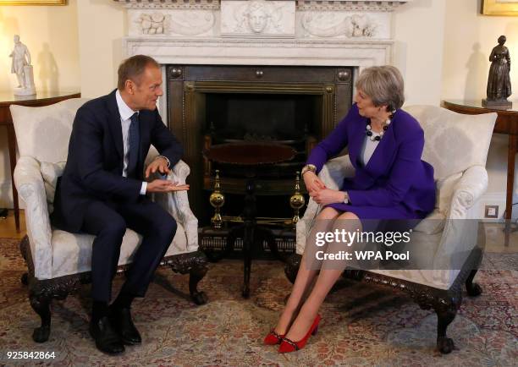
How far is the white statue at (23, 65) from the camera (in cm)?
427.0
